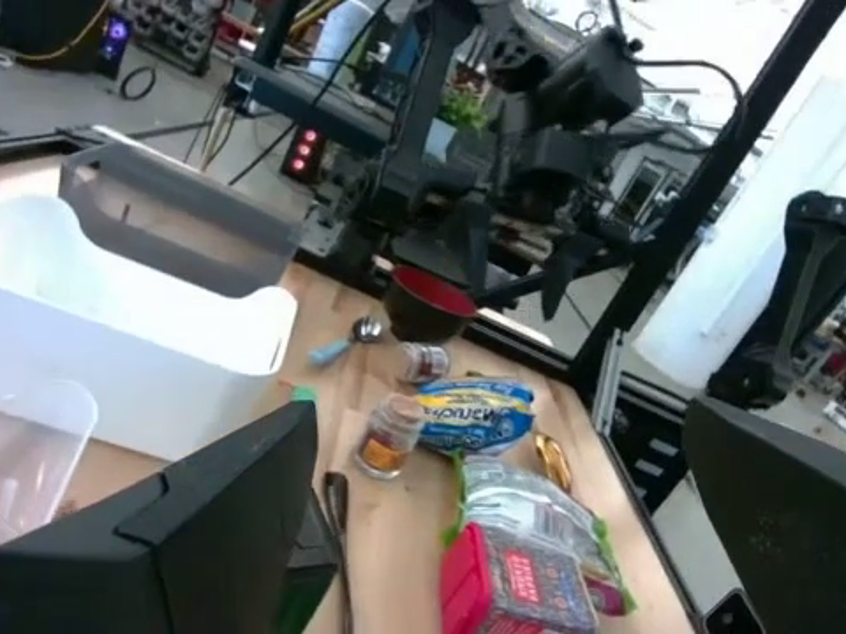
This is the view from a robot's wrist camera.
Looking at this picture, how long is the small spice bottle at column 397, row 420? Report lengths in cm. 6.6 centimetres
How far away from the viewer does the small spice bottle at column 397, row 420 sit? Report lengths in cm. 42.3 centimetres
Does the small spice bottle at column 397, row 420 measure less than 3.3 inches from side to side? Yep
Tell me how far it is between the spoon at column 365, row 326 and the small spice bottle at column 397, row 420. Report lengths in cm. 22.9 centimetres
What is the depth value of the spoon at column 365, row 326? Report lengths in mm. 635 millimetres
